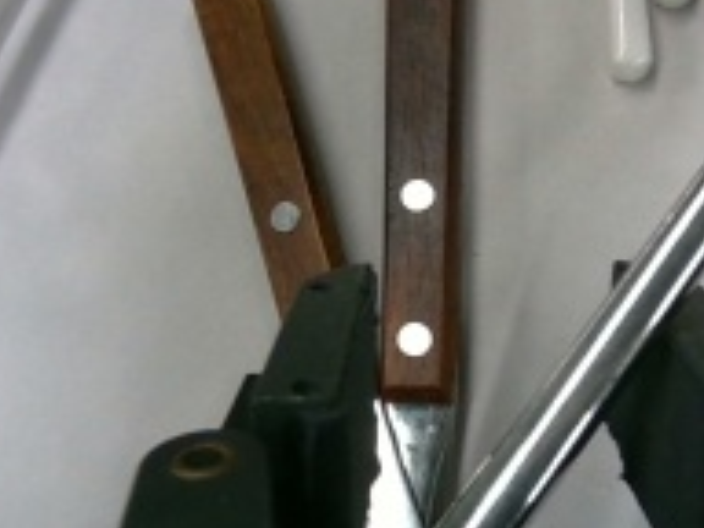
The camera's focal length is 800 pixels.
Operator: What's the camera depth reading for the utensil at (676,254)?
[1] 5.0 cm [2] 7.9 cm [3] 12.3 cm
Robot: [2]
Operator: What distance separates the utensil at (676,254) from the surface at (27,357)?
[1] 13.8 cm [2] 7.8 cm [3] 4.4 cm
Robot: [1]
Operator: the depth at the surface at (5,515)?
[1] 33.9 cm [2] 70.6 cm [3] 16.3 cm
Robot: [3]
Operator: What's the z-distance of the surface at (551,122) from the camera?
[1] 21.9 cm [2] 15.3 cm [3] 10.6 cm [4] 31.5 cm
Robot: [2]
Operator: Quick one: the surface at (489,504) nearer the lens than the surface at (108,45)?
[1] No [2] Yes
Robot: [2]
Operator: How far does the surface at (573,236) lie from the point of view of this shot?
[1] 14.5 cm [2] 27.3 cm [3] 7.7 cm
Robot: [1]
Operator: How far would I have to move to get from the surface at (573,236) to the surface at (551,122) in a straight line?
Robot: 2.4 cm
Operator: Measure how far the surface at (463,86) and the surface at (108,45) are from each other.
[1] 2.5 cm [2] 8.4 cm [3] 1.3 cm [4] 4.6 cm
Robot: [2]
